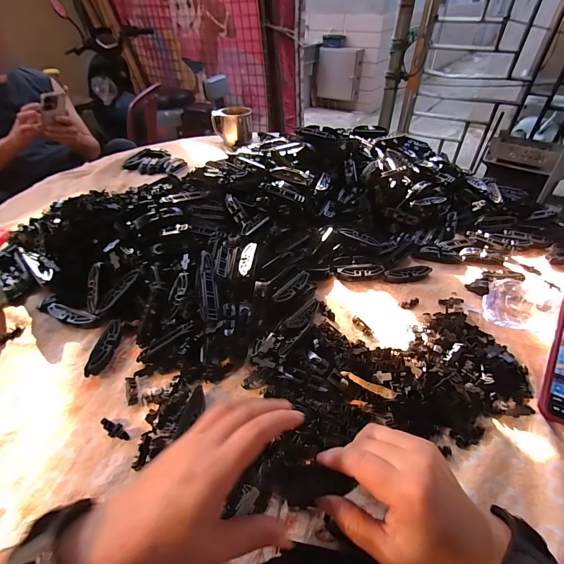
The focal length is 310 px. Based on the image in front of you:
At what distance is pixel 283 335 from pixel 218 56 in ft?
8.595

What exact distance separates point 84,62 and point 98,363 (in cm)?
250.3

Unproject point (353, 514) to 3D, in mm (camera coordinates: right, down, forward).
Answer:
(50, 162, 220)

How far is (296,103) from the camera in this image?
2.588 m

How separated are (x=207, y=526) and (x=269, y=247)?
1.207 feet

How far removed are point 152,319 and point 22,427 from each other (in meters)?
0.163

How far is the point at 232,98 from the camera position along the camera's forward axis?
245.3 cm

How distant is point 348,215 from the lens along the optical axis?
1.807ft

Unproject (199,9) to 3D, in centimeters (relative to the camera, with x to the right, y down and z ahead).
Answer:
(-56.2, -185.9, 214.3)

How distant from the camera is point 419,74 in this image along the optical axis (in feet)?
6.180

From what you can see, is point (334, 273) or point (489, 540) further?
point (334, 273)

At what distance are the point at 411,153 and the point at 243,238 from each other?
40.9cm

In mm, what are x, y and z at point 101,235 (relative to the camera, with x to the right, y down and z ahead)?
(-267, -69, 466)

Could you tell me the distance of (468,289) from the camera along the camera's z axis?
1.572 feet

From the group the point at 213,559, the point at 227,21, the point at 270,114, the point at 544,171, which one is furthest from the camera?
the point at 270,114

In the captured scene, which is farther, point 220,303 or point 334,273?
point 334,273

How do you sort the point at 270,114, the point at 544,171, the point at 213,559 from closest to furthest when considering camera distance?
1. the point at 213,559
2. the point at 544,171
3. the point at 270,114

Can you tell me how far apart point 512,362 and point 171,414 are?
1.282ft

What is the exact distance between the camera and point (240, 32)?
2132 mm

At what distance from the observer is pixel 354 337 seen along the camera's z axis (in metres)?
0.407

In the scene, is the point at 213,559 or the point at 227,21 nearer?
the point at 213,559

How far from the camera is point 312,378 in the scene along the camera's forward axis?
13.66 inches

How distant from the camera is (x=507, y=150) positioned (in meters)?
1.800
